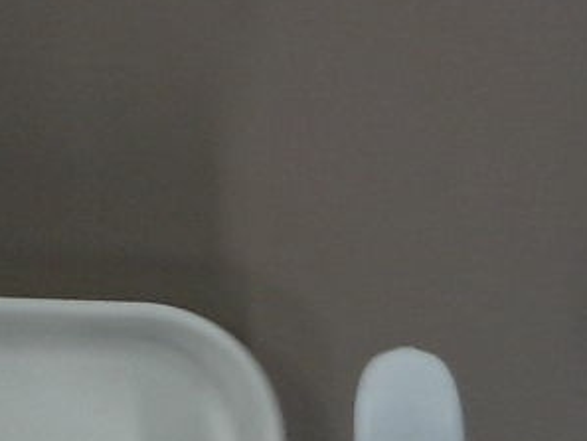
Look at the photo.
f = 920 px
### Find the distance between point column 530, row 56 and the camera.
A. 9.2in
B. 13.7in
A

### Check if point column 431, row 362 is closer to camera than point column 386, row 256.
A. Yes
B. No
A

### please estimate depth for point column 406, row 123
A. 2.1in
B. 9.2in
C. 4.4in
B

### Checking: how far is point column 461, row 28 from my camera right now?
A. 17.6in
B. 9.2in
B

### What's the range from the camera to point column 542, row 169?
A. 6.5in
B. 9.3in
B

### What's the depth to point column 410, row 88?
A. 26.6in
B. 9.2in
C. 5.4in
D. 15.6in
B

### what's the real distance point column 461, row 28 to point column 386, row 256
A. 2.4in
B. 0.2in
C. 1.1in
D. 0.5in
A

